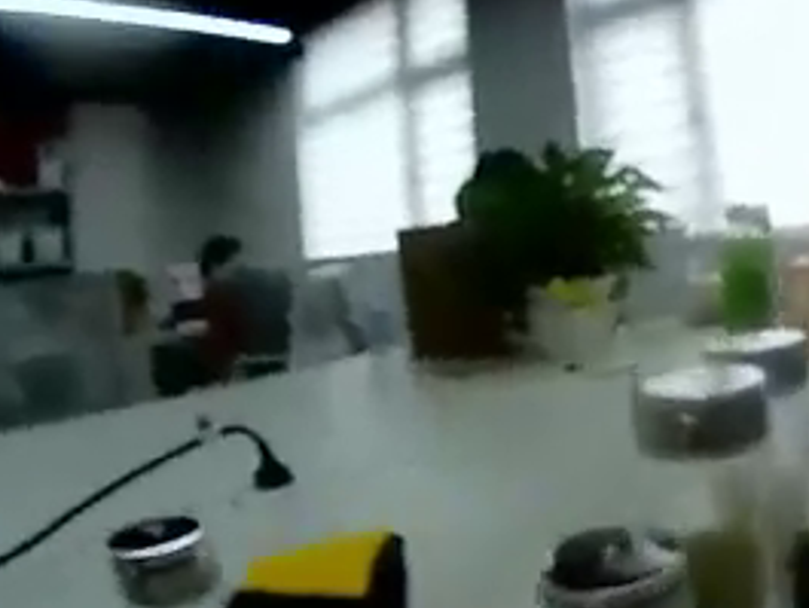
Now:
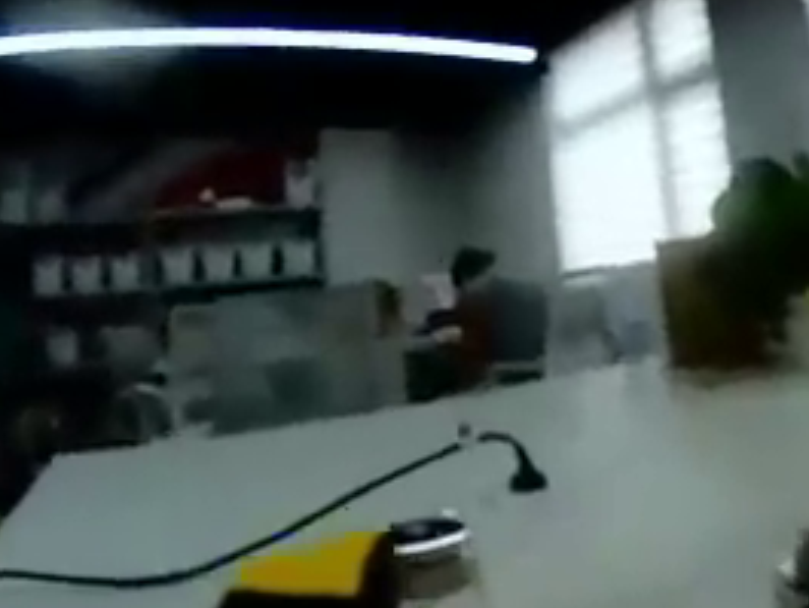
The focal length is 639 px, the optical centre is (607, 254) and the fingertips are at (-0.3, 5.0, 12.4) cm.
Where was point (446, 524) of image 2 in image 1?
[182, 523]
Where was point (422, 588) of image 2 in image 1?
[161, 593]
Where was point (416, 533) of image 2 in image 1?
[154, 533]
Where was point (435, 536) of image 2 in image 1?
[172, 536]
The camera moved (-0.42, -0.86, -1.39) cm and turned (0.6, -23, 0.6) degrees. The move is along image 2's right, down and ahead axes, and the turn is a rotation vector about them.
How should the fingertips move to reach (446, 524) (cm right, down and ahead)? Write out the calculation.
Match in image 1: (182, 523)
Lens distortion: too large to triangulate
Estimated depth ≈ 25.4 cm
Right of the camera ≈ -7.0 cm
Down from the camera ≈ 11.7 cm
From the fingertips = (right, down, depth) - fingertips = (-7.0, 11.7, 25.4) - (-0.3, 5.0, 12.4) = (-6.7, 6.7, 13.0) cm
Would closing now pinch that exact spot? no
